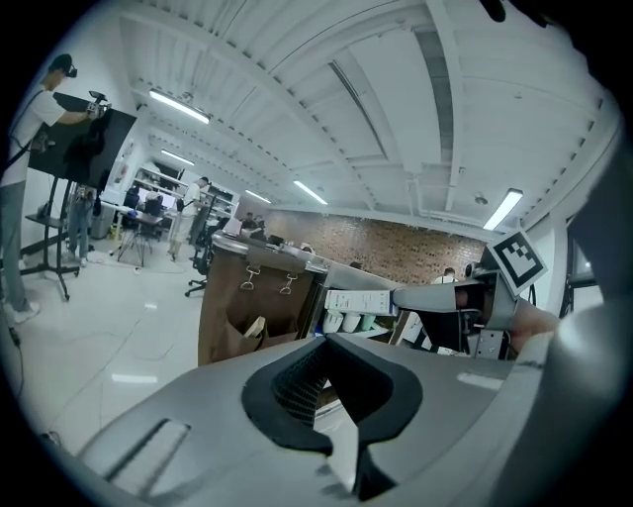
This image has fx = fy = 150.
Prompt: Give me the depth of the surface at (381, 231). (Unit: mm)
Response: 3329 mm.

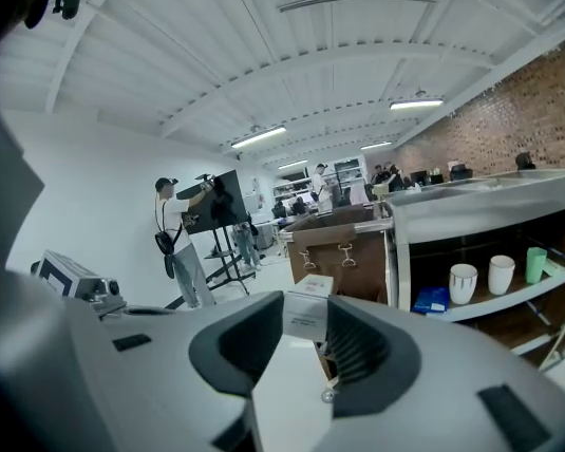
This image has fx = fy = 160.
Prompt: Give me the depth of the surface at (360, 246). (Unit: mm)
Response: 324 mm.

